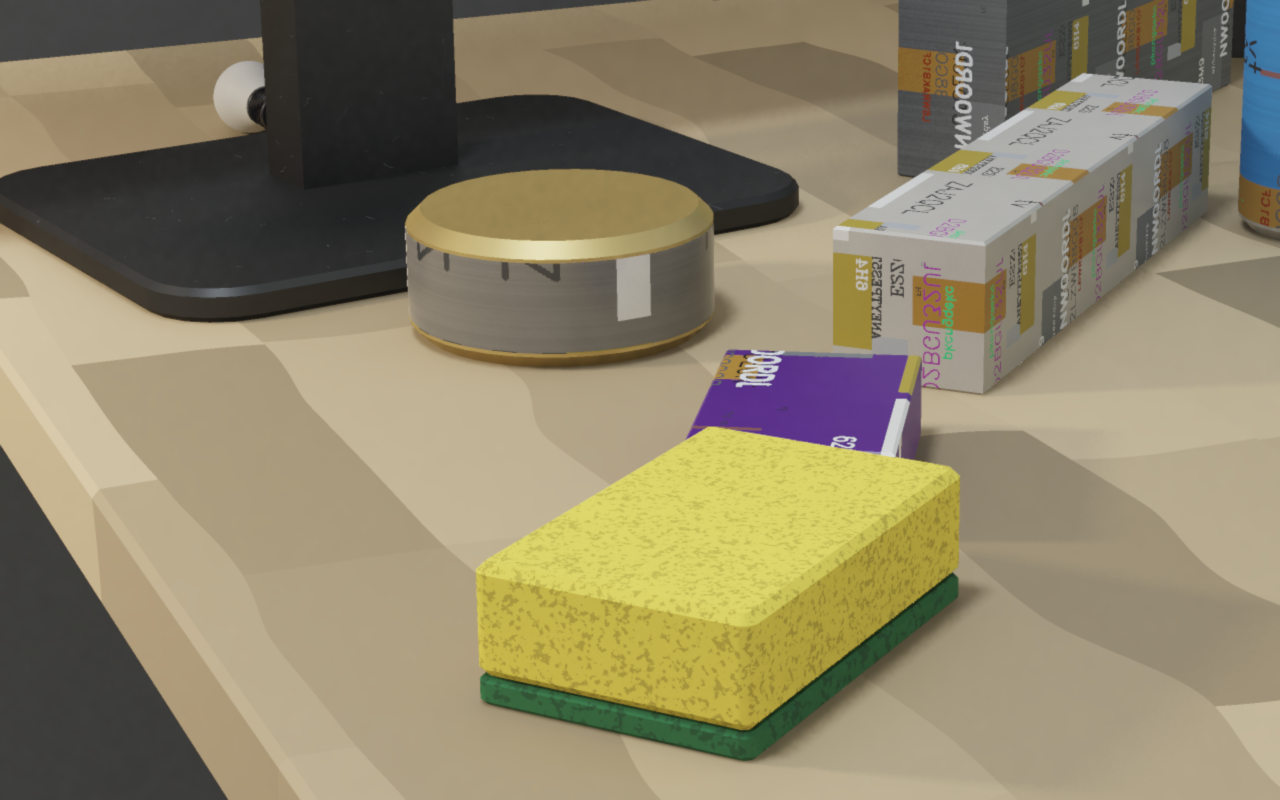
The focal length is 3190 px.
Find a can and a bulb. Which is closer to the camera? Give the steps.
Can: at (560, 267), depth: about 84.1 cm
Bulb: at (242, 97), depth: about 109.8 cm
Comparison: 84.1 < 109.8
Answer: can
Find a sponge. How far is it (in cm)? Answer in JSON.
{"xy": [719, 590], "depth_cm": 61.8}
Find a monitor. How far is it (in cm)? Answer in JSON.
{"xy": [341, 171], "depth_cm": 100.4}
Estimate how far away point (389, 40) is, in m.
1.00
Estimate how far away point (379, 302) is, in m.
0.92
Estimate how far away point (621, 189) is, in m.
0.89
